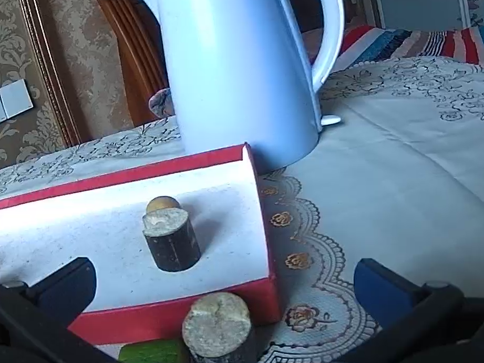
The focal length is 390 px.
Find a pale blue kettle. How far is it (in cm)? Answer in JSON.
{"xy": [241, 53], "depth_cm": 36.5}
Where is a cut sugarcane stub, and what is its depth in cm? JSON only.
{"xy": [217, 327], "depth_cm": 17.3}
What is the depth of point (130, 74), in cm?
126.5
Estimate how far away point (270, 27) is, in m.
0.364
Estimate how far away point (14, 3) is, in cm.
96.4
